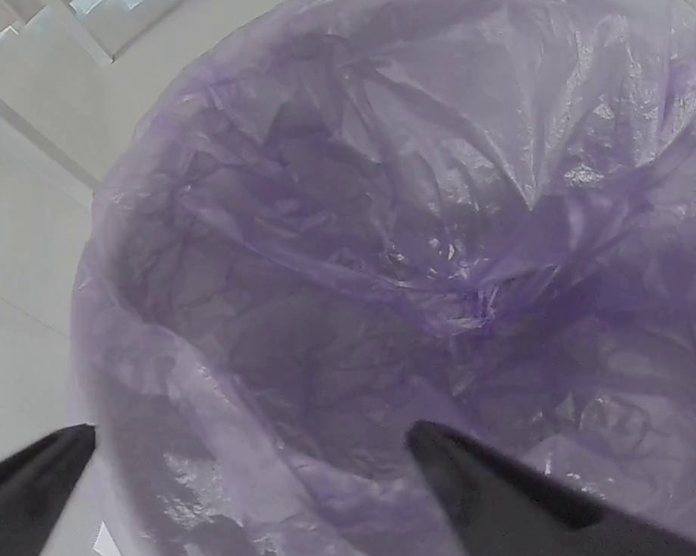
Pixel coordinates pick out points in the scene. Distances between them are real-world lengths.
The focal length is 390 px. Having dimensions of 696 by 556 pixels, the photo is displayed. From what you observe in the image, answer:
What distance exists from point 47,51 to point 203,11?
0.476m

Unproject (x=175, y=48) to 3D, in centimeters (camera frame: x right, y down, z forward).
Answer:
(-26.7, -37.4, 52.9)

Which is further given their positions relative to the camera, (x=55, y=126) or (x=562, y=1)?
(x=55, y=126)

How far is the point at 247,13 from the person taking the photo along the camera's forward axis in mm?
526

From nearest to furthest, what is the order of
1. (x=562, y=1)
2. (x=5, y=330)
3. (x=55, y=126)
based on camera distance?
(x=562, y=1)
(x=5, y=330)
(x=55, y=126)

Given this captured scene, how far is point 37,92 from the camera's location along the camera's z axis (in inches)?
23.31

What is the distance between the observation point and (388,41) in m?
0.130

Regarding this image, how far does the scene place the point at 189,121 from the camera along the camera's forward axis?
4.93 inches

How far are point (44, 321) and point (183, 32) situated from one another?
0.515 meters

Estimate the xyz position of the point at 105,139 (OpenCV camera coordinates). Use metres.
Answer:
(-0.354, -0.204, 0.486)

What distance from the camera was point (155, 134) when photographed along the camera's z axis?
0.123 meters

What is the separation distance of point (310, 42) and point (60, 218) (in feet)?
1.656

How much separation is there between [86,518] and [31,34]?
1190 mm

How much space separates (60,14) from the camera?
44.2 centimetres

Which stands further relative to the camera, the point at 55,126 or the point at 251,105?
the point at 55,126

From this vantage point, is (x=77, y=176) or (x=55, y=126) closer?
(x=77, y=176)

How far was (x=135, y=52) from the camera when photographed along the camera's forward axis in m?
0.555

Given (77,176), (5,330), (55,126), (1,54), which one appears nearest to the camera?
(77,176)

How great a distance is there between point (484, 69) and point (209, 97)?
98 millimetres

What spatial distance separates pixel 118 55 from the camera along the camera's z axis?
56.5 centimetres

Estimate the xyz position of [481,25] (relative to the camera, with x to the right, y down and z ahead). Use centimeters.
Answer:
(5.0, -8.4, 12.0)

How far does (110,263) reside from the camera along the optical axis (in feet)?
0.366

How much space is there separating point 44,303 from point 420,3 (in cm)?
51.9
